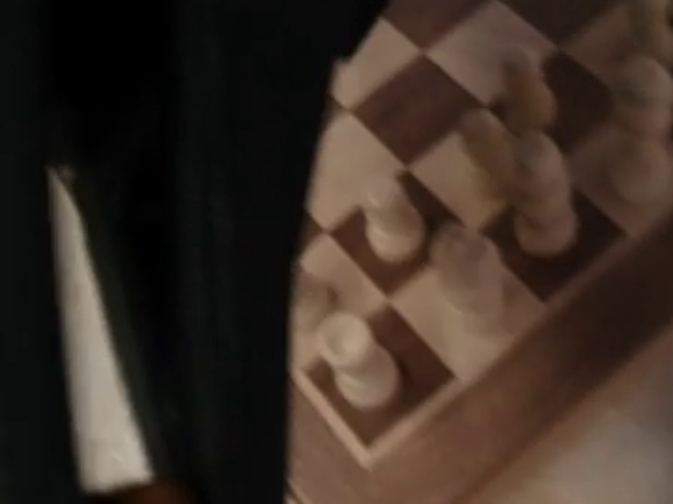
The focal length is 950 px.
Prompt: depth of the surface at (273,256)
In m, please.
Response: Its depth is about 0.094 metres.

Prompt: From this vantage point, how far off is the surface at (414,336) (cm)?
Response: 25.5 centimetres, roughly.

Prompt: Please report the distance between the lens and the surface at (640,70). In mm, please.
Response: I'd estimate 219 millimetres.

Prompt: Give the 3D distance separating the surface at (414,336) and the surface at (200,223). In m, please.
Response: About 0.171 metres, straight-line.

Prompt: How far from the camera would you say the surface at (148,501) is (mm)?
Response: 88 millimetres or so.

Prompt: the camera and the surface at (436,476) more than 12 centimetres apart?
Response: Yes

